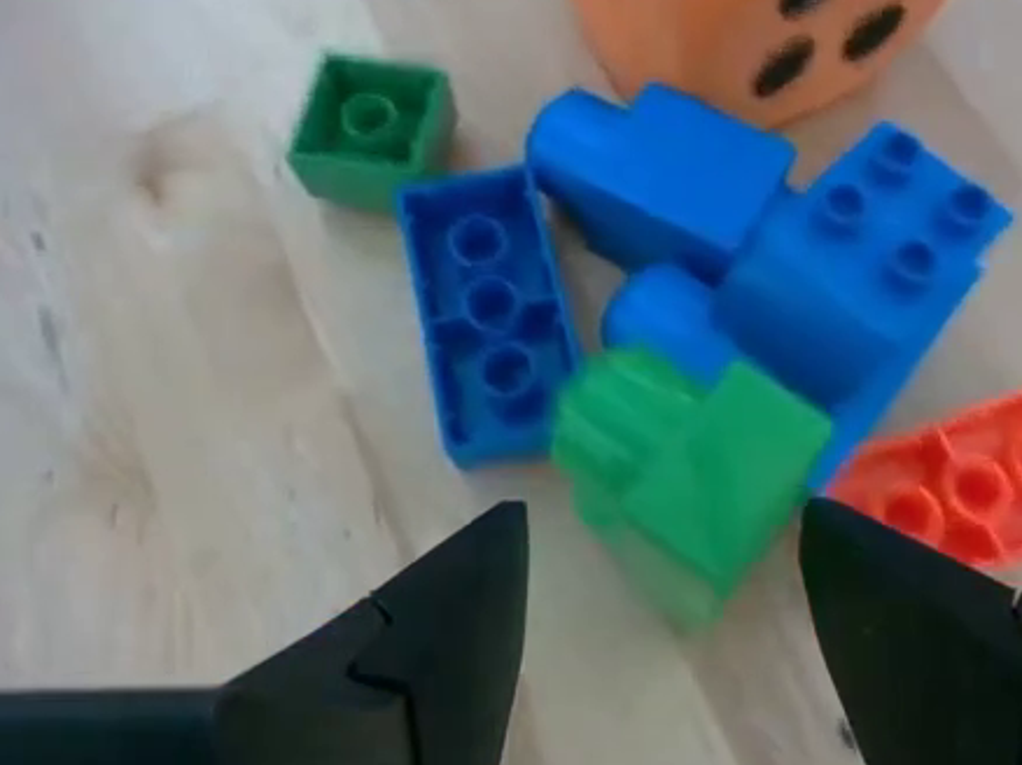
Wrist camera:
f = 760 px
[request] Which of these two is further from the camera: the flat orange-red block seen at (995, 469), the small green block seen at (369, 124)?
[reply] The farther one is the small green block.
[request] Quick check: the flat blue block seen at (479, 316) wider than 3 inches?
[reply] No
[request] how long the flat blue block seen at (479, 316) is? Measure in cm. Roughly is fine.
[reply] It measures roughly 7 centimetres.
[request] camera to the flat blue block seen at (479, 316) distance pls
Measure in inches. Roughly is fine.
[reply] 7 inches, roughly.
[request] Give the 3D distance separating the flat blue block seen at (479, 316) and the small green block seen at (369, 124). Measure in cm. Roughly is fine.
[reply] 6 centimetres or so.
